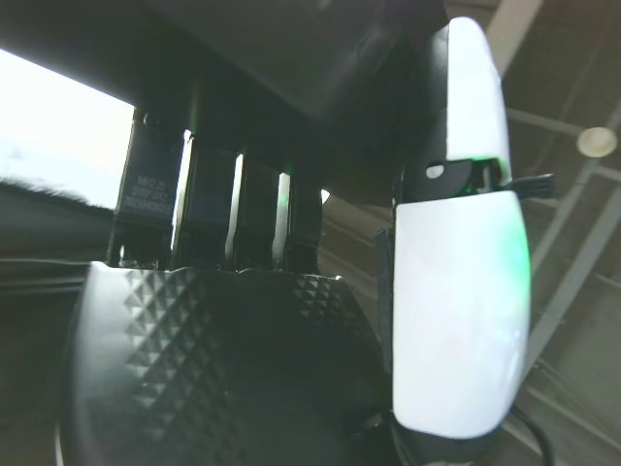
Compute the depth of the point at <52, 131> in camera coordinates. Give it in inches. Approximately 13 in.
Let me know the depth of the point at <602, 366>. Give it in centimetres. 216 cm from the camera.
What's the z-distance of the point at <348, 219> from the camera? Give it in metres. Somewhere near 2.49 m.
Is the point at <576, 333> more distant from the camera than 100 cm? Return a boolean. true
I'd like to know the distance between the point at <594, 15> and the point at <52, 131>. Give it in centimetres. Just about 280 cm.
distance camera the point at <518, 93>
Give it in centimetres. 198 cm.
